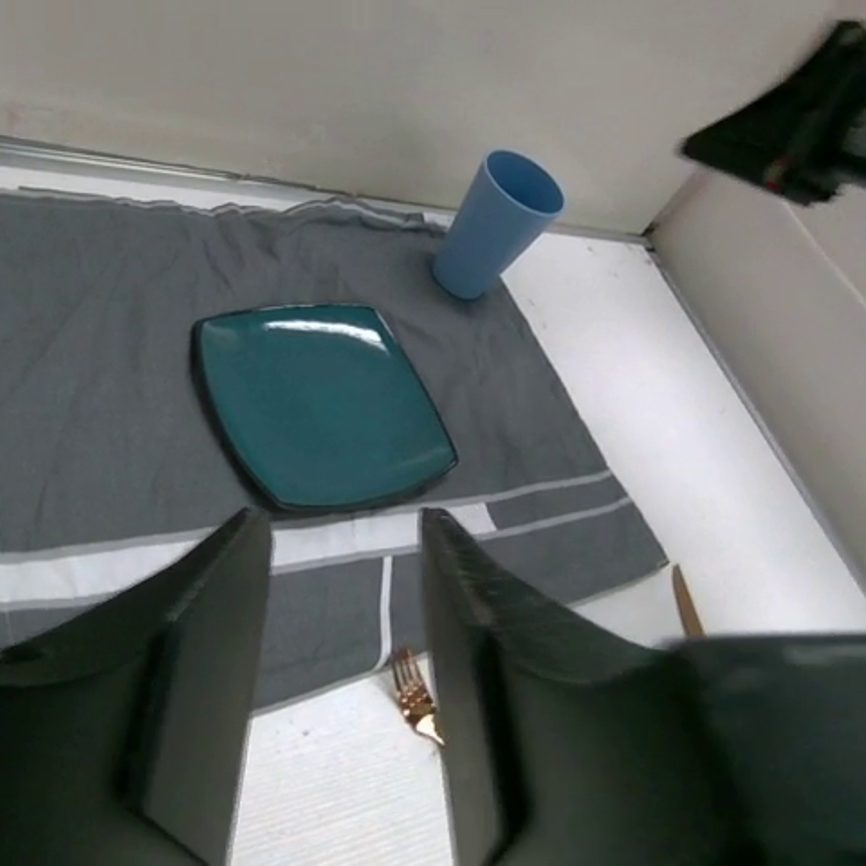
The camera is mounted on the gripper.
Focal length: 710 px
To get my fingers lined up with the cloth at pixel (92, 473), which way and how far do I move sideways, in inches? 6.6 inches left
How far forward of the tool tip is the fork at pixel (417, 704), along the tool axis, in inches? ~3.0 inches
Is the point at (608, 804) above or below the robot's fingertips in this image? below
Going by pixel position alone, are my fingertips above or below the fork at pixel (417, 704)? above
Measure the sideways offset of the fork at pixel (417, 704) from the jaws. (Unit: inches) 1.5 inches right
